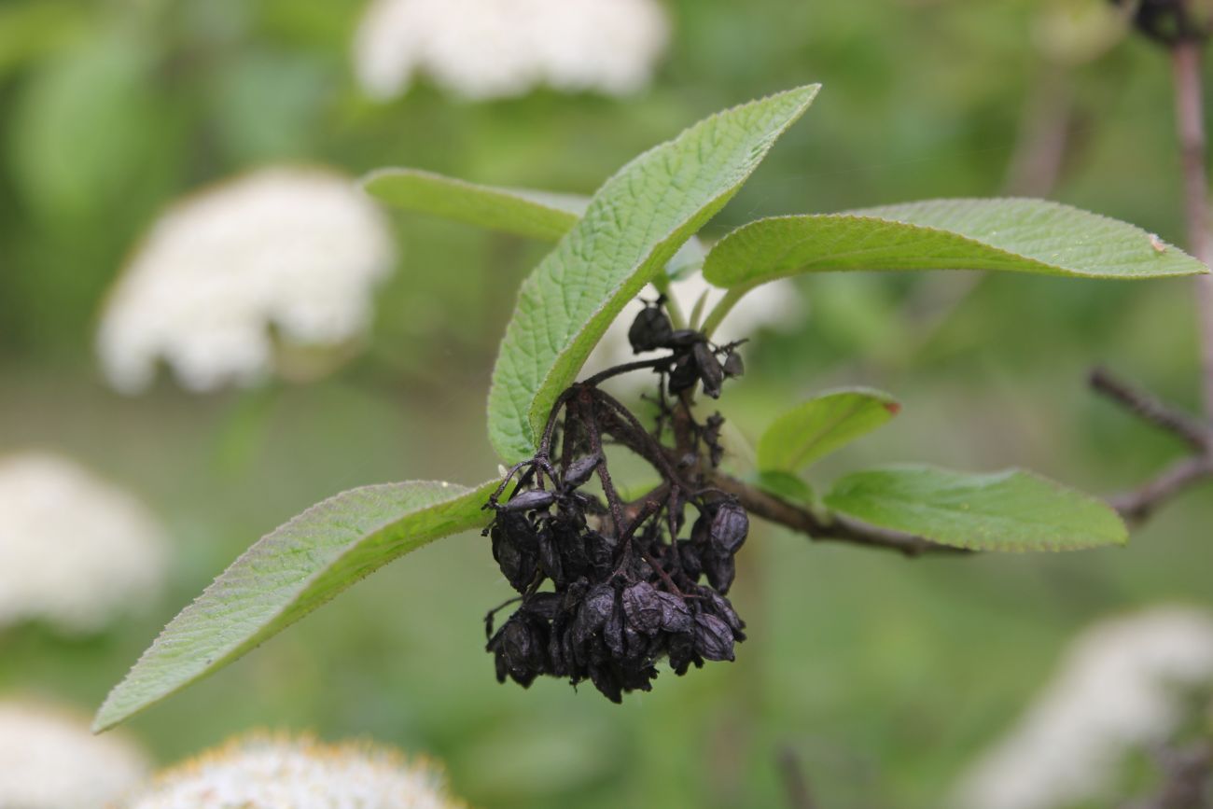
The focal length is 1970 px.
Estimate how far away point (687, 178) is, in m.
0.26
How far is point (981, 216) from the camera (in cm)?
26.2
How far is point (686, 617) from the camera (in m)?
0.24
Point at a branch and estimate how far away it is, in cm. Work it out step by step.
Position in the image: (825, 523)
Edge pixels: (708, 484), (969, 552)
Size in the image = sqrt((969 - 708)**2 + (552 - 484)**2) = 270 px
Physical size ~ 4.0 cm
Depth = focal length * physical size / size in the image = 1970 * 4.0 / 270 = 29.2 cm
